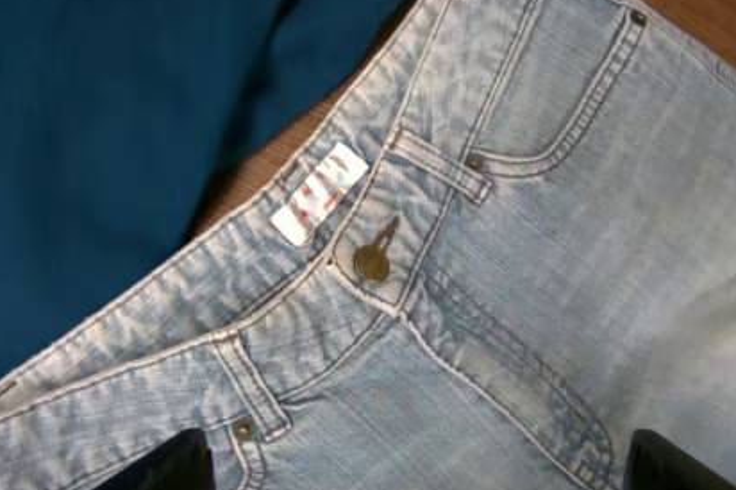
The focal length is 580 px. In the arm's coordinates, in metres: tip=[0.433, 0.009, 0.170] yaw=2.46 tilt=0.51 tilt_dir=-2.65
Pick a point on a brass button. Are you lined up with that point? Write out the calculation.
Brass button: pixel (374, 269)
Where the gripper would land: (343, 331)
Error right in the picture: about 0.014 m
Error up in the picture: about 0.028 m
Picture right, in the arm's axes = (cos(yaw), sin(yaw)) = (cos(2.46), sin(2.46)) = (-0.777, 0.630)
Picture up, in the arm's axes = (-sin(yaw), cos(yaw)) = (-0.630, -0.777)
Move = error right * picture right + error up * picture up = 0.014 * (-0.777, 0.630) + 0.028 * (-0.630, -0.777) = (-0.029, -0.013) m
Target = tip + move = (0.433, 0.009) + (-0.029, -0.013) = (0.404, -0.004) m
Length of the move = sqrt((-0.029)^2 + (-0.013)^2) = 0.032 m
Lined up (within 0.02 m)? 0.032 >= 0.02, so no
